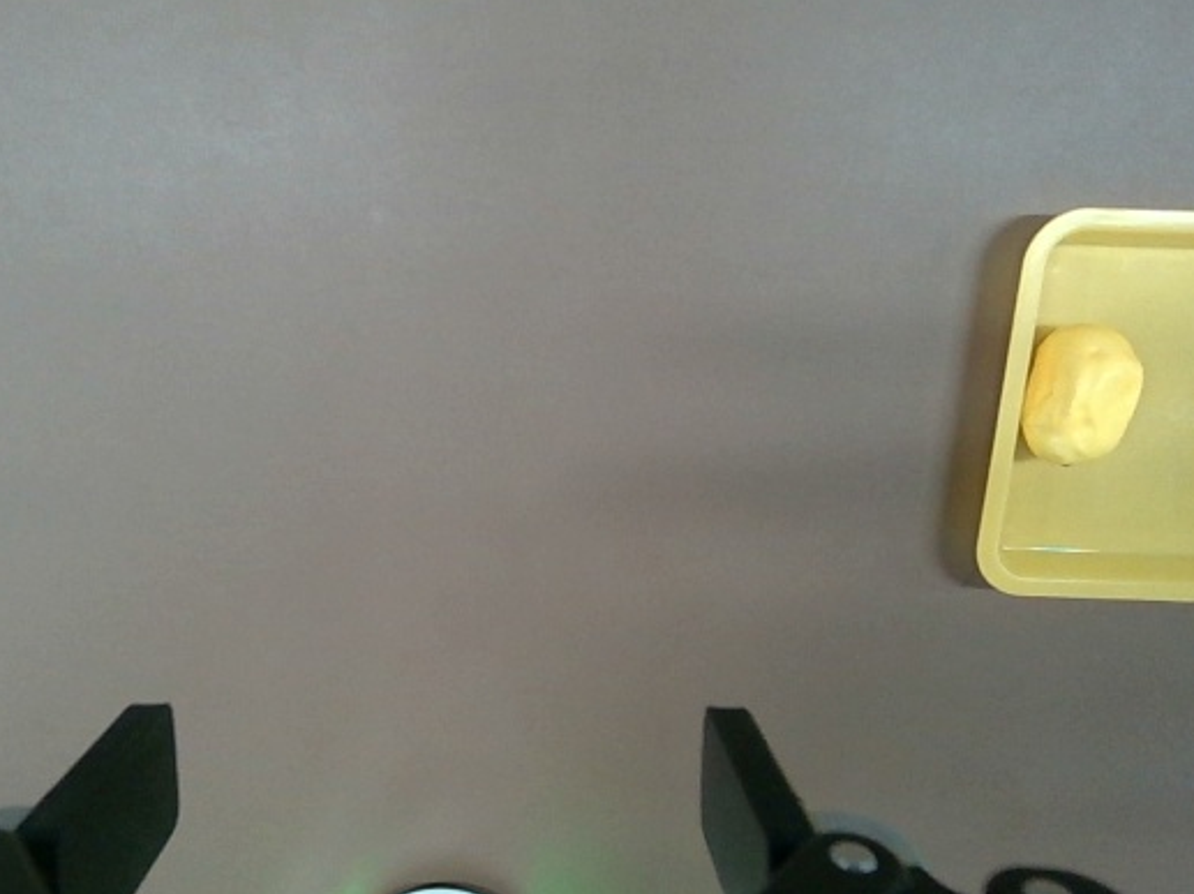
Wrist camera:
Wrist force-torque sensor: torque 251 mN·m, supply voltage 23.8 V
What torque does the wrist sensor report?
251 mN·m
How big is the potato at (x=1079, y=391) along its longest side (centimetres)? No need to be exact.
approx. 9 cm
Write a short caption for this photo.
Gripper above a grey surface with a yellow tray
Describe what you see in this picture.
A rounded, lumpy yellow object sits in a yellow tray at the right edge of a plain grey surface, with two dark gripper fingers at the bottom.
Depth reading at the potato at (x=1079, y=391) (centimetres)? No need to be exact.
approx. 55 cm
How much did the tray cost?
I can't tell the tray's price from a photo.
